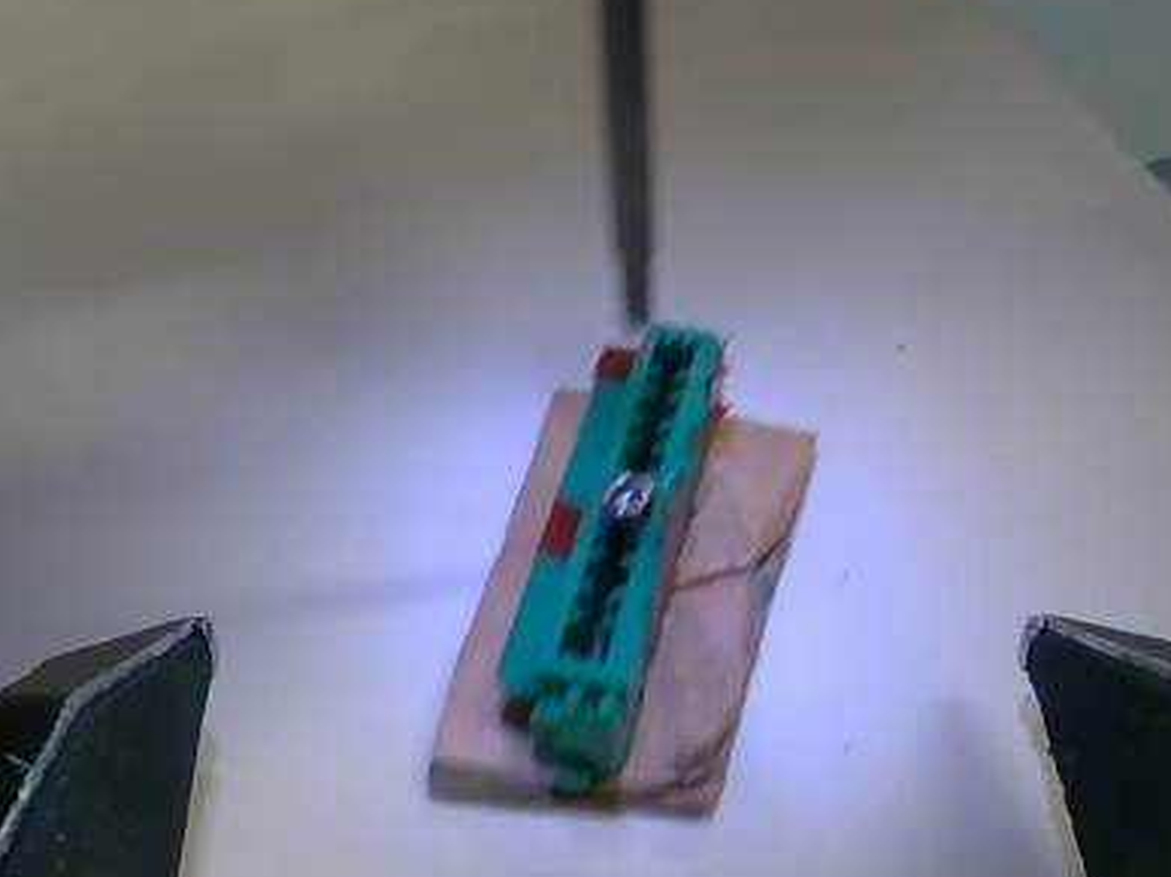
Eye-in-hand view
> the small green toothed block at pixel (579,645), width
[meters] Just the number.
0.012
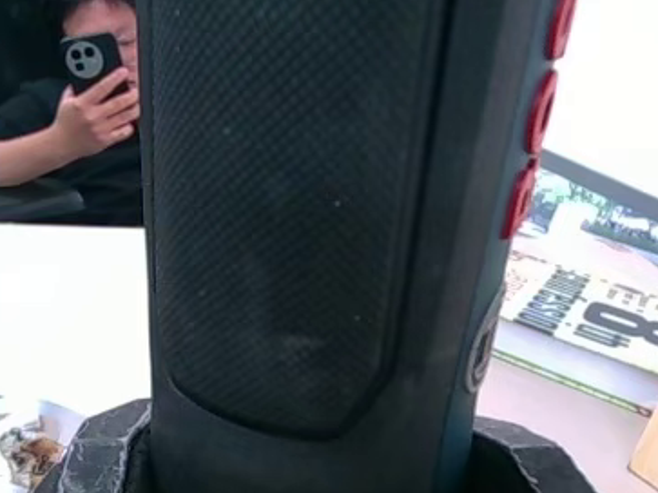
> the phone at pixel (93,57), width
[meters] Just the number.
0.068
